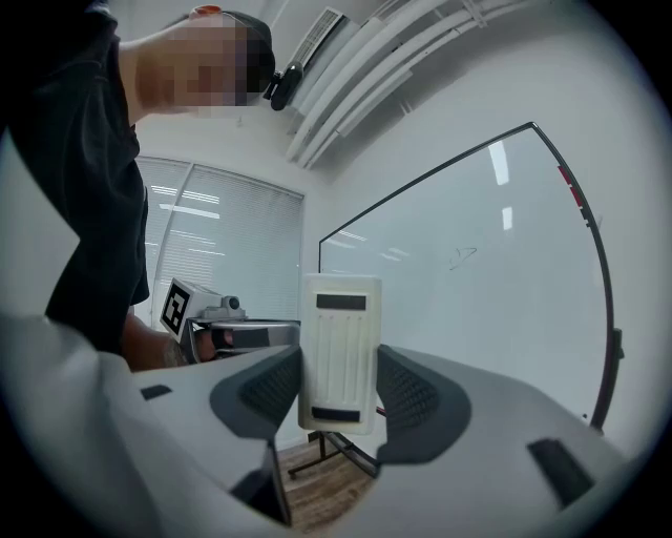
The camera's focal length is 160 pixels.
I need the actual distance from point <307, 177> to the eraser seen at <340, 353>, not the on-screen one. Approximately 184.7 centimetres.
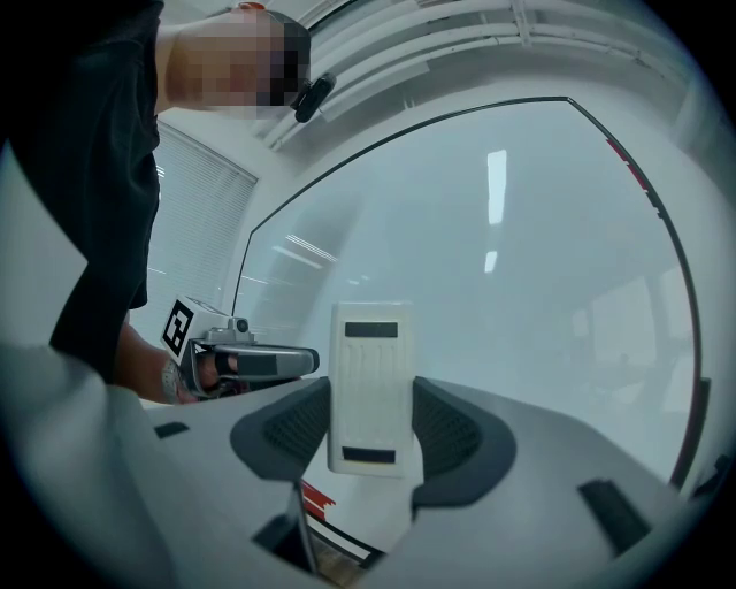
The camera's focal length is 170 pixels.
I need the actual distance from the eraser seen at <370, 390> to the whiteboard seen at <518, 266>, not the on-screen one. Approximately 21.0 centimetres.
